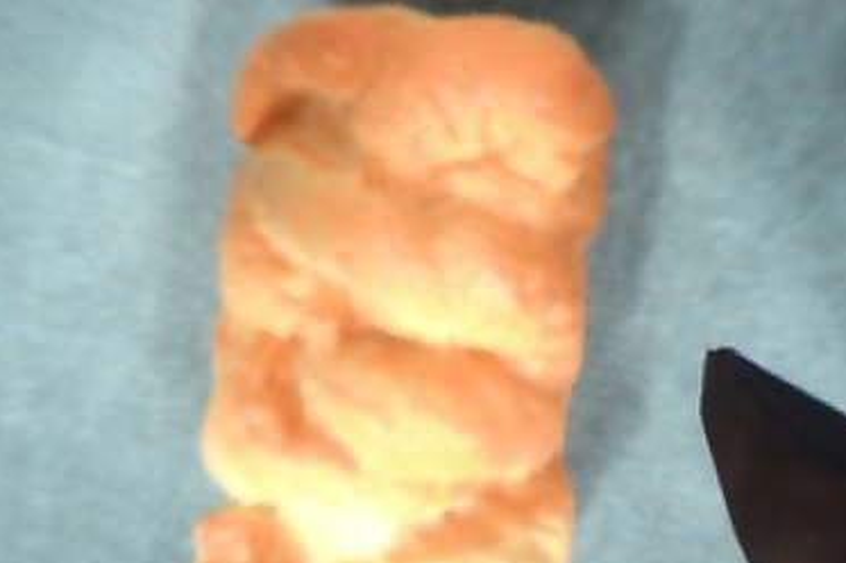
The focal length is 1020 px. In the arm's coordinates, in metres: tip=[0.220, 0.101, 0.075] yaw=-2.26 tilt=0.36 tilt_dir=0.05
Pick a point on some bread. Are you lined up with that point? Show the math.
Bread: pixel (416, 212)
Where the gripper would land: (373, 343)
Gap right in the image ≈ 0.005 m
Gap up in the image ≈ 0.019 m
Image right, in the arm's axes = (cos(yaw), sin(yaw)) = (cos(-2.26), sin(-2.26)) = (-0.636, -0.772)
Image up, in the arm's axes = (-sin(yaw), cos(yaw)) = (0.772, -0.636)
Move = gap right × image right + gap up × image up = 0.005 × (-0.636, -0.772) + 0.019 × (0.772, -0.636) = (0.011, -0.016) m
New position = tip + move = (0.220, 0.101) + (0.011, -0.016) = (0.231, 0.085) m
Length of the move = √(0.011² + (-0.016)²) = 0.019 m
Lined up (within 0.02 m)? 0.019 < 0.02, so yes
